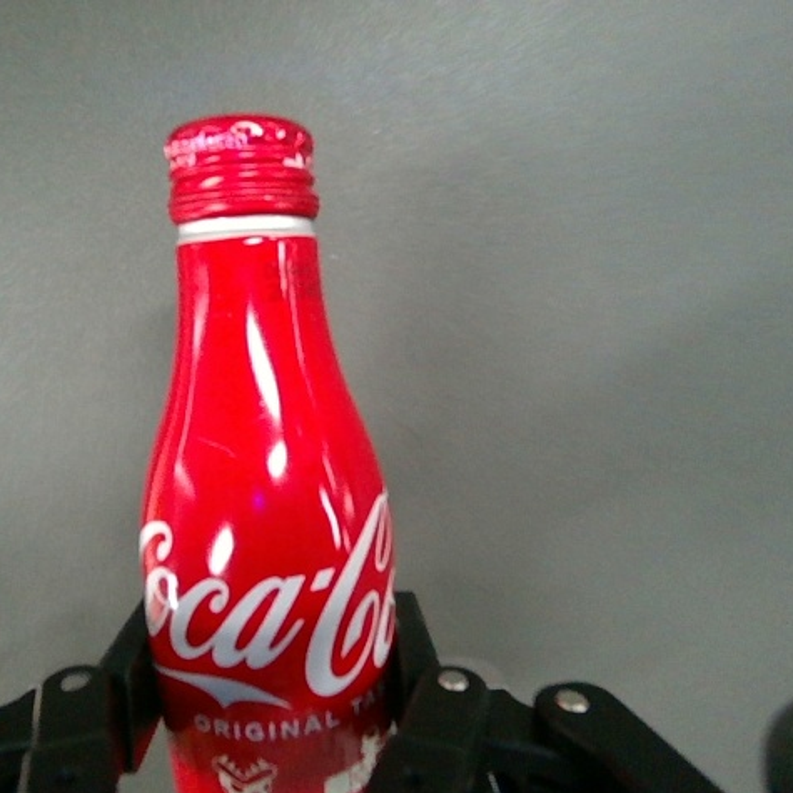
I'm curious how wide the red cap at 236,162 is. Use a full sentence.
Width-wise, the red cap at 236,162 comes in at 1.7 cm.
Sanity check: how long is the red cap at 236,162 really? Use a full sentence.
The true length of the red cap at 236,162, not its pixel size, is 2.5 cm.
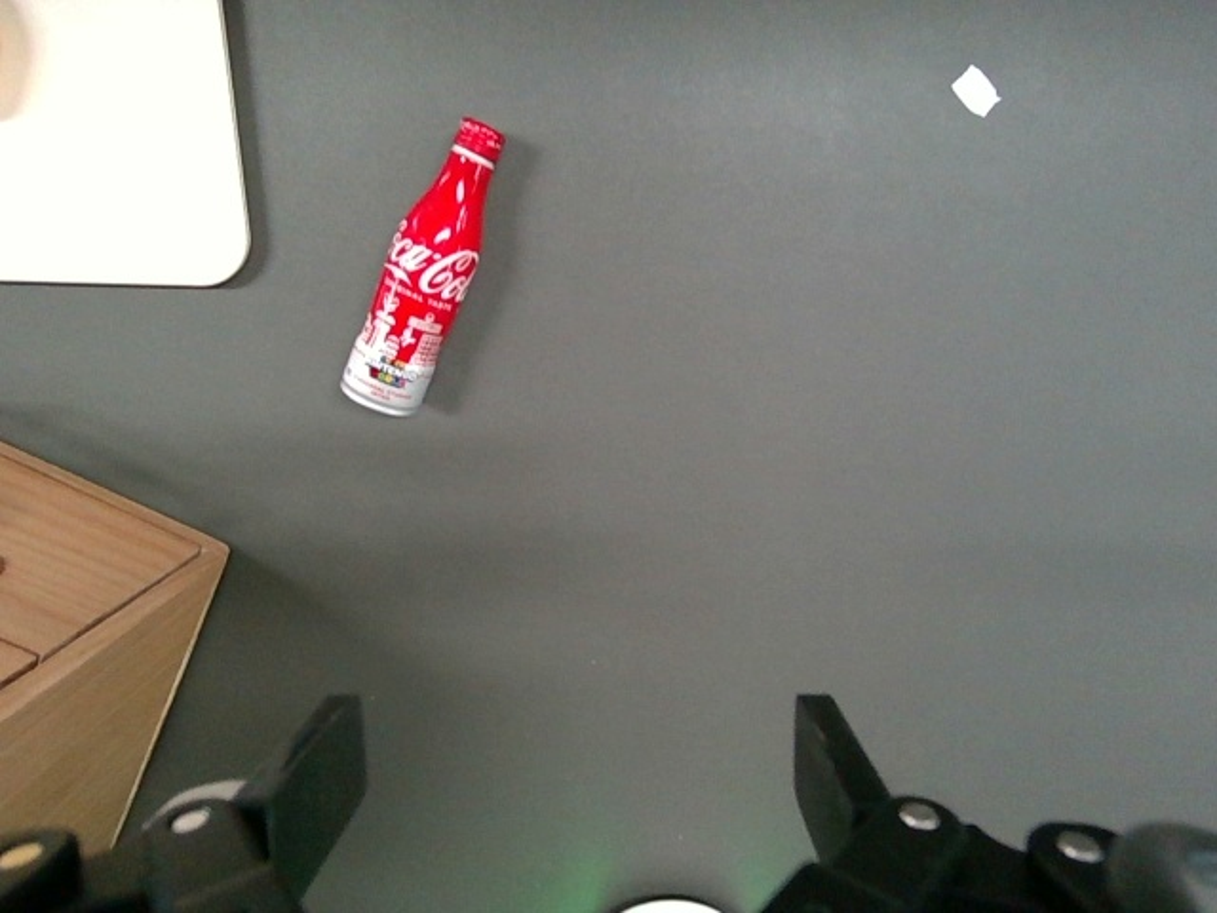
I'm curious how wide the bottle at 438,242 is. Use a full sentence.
Width-wise, the bottle at 438,242 comes in at 5.1 cm.
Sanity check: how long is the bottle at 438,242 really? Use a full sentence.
The true length of the bottle at 438,242, not its pixel size, is 18.5 cm.
